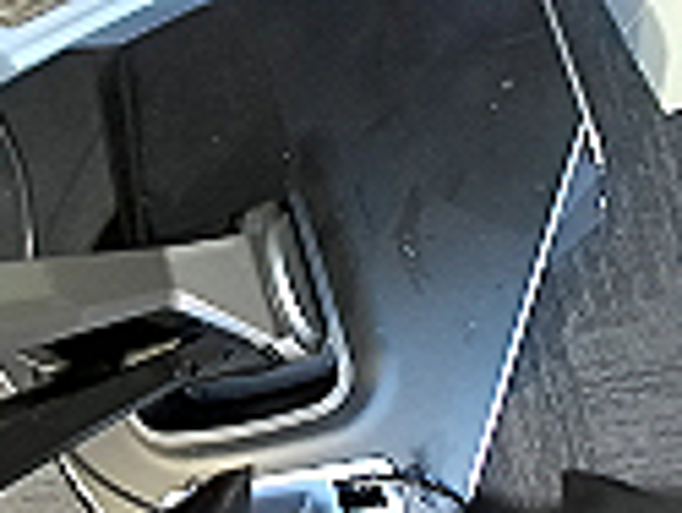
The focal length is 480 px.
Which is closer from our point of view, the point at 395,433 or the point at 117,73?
the point at 395,433

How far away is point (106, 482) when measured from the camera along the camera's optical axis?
1.520ft

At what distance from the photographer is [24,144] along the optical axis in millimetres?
514

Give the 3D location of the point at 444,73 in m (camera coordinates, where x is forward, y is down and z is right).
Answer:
(0.396, -0.151, 0.086)

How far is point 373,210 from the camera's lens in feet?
1.33

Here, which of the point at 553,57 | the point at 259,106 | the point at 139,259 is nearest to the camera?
the point at 139,259

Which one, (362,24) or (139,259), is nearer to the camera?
(139,259)

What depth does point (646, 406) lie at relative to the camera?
67.8cm

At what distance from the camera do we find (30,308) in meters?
0.17

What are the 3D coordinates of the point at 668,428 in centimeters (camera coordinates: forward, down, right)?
(67.3, 24.2, 46.0)

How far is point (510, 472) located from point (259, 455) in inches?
18.90

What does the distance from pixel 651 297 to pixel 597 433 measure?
21.2 cm

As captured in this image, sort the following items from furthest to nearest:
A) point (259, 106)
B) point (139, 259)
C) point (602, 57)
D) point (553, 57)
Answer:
point (602, 57), point (259, 106), point (553, 57), point (139, 259)

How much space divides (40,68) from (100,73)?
73 mm

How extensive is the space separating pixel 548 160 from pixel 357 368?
0.740 feet

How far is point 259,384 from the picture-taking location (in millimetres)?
461

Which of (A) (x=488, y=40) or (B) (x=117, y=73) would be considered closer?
(A) (x=488, y=40)

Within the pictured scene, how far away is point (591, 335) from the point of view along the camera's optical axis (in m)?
0.69

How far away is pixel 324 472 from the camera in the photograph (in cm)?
40.6

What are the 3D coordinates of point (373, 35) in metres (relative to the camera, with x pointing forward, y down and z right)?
(0.415, -0.192, 0.028)

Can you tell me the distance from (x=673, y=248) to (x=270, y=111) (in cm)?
56.4

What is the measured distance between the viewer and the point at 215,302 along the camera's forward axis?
0.28 m

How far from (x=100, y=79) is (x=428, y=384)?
45.4cm
